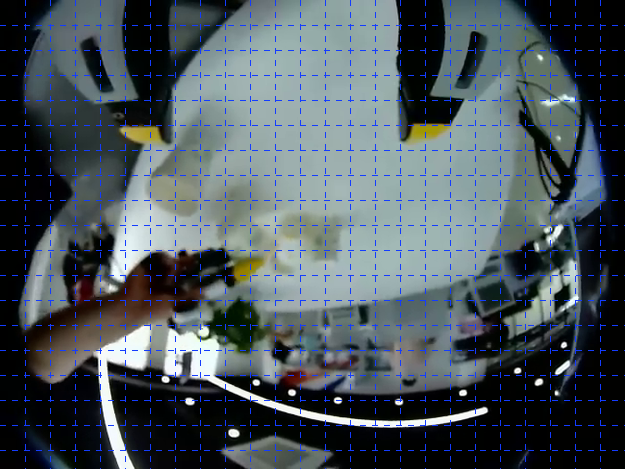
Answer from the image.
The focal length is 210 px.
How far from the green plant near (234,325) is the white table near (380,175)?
76.3cm.
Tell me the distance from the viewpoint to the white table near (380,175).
28.9cm.
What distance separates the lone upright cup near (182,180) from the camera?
18.6cm.
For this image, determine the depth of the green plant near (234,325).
76.2cm.
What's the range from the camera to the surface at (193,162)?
20.5cm.
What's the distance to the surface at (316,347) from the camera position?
487.0cm.
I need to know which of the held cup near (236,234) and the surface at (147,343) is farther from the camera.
The surface at (147,343).
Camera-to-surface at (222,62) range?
15.7cm.
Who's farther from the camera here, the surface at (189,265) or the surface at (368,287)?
The surface at (368,287).
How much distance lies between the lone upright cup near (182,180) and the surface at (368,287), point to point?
81.0cm.
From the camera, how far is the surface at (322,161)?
27.8cm.
